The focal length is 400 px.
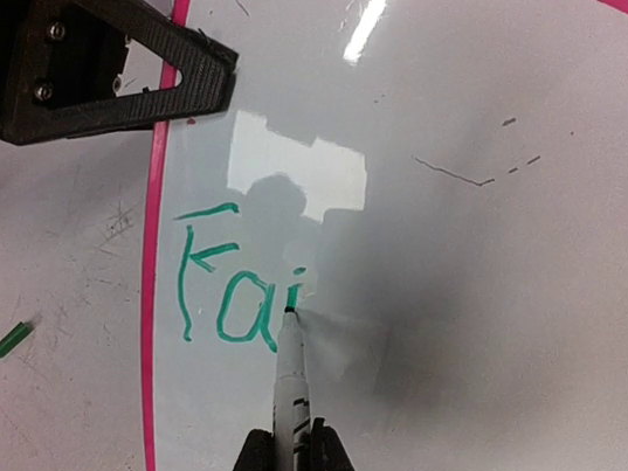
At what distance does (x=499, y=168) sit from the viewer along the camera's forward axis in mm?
112

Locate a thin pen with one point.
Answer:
[291, 372]

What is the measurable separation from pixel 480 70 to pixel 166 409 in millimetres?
179

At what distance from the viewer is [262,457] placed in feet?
0.25

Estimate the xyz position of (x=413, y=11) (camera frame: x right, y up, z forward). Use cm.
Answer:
(3.0, 6.5, 10.4)

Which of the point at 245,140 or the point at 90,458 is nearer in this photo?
the point at 245,140

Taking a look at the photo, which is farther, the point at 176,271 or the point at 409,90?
the point at 176,271

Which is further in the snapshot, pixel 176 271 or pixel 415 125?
pixel 176 271

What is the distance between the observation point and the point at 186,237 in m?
0.14

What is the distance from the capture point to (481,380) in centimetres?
13.1

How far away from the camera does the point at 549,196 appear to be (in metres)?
0.11

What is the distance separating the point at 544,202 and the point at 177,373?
150mm

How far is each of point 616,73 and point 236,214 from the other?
0.436ft

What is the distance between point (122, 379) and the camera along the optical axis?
0.884 feet

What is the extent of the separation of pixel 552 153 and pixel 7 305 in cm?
41.3

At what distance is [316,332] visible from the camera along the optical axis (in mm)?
137

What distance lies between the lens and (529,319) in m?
0.12

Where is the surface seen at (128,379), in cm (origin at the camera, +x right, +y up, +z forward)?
(-14.0, -10.9, 27.0)
